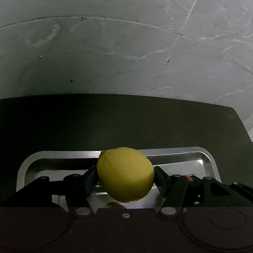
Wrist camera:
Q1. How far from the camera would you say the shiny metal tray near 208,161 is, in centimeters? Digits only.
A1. 22.5

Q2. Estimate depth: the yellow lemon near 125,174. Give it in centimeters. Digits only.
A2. 11.9

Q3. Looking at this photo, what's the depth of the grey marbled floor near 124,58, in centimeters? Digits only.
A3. 21.6

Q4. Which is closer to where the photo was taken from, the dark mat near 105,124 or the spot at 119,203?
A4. spot at 119,203

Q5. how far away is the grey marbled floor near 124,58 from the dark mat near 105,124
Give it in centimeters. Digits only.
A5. 11.4

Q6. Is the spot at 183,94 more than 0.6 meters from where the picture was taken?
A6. no

